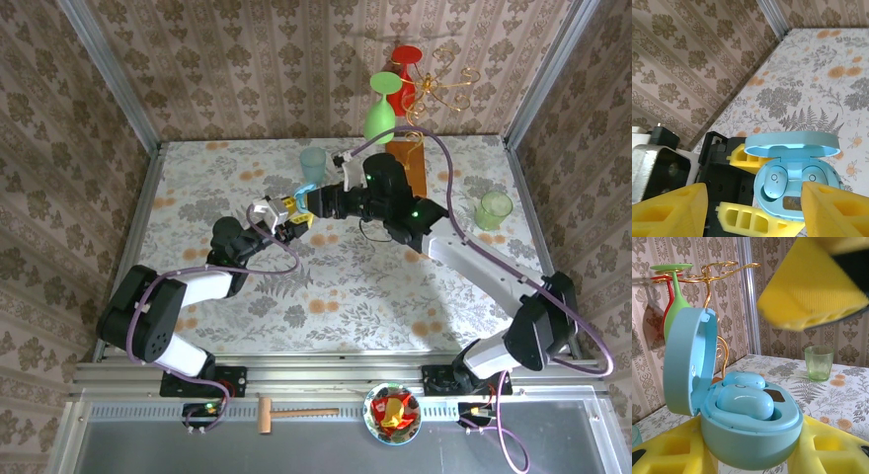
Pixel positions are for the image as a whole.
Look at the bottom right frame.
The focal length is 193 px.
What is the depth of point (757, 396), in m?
0.07
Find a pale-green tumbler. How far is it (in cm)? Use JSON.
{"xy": [818, 363], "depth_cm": 54.4}
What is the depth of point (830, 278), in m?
0.10
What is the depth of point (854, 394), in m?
0.49
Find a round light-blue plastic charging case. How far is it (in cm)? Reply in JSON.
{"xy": [747, 444], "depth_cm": 5.7}
